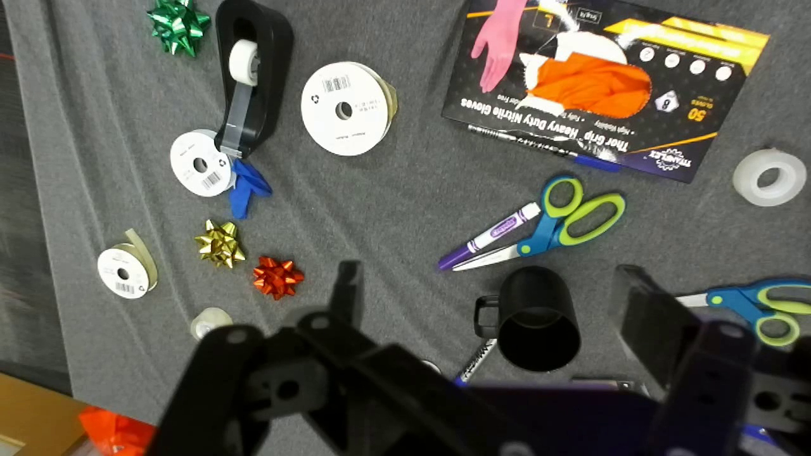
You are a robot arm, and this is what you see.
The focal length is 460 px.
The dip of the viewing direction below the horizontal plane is 63°.
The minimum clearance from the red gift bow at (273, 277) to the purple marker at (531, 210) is 0.201 meters.
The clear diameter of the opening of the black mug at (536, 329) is 0.079 meters.
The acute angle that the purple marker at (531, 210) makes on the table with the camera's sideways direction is 40°.
